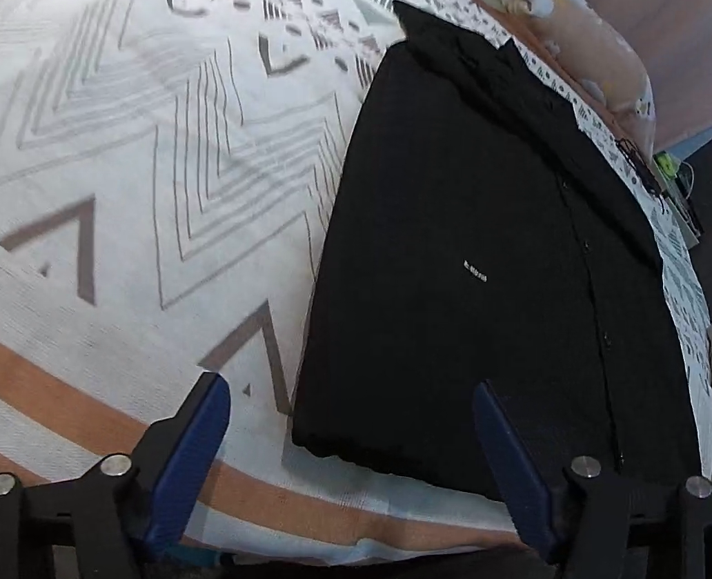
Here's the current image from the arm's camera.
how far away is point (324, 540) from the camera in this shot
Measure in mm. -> 129 mm
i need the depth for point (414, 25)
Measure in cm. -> 41.2 cm
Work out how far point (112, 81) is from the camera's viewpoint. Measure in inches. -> 6.3 in
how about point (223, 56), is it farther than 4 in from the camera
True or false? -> true
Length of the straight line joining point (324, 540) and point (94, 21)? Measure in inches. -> 10.6 in
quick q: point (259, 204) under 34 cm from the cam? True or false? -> true
